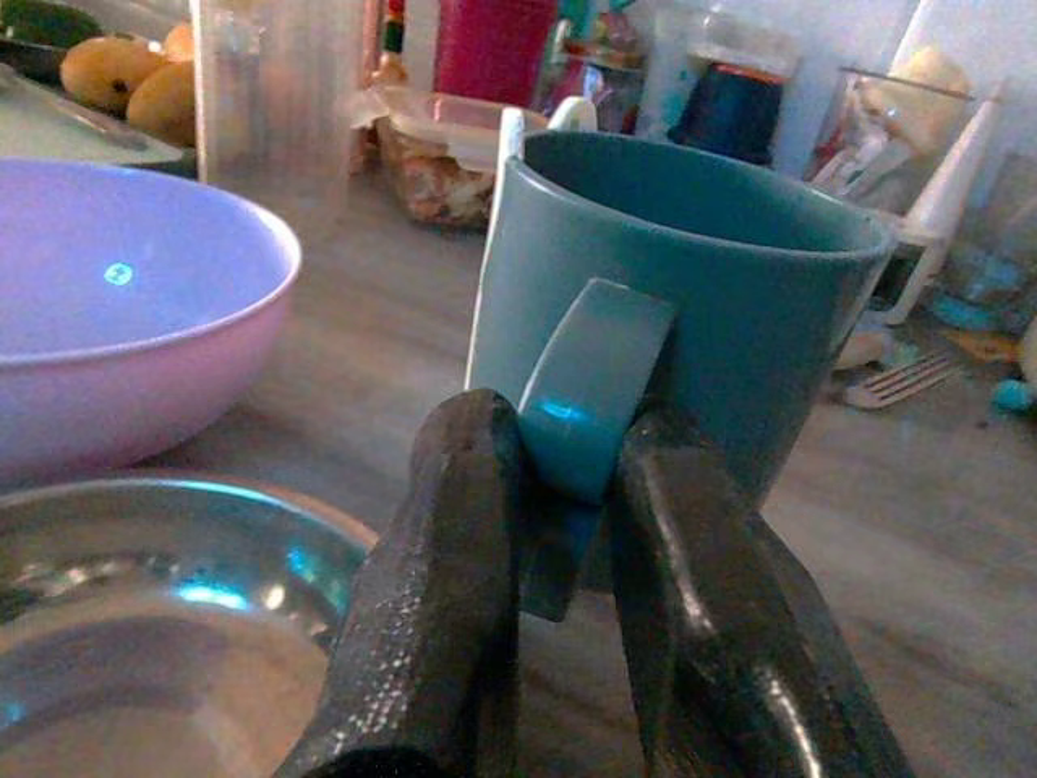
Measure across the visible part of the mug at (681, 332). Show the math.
Actual size: about 7.6 cm
Edge pixels: (478, 296), (834, 360)
Size in pixels = sqrt((834 - 478)^2 + (360 - 296)^2) = 362 px
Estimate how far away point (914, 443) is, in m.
0.31
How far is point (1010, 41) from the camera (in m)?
0.45
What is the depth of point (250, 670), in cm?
14.1
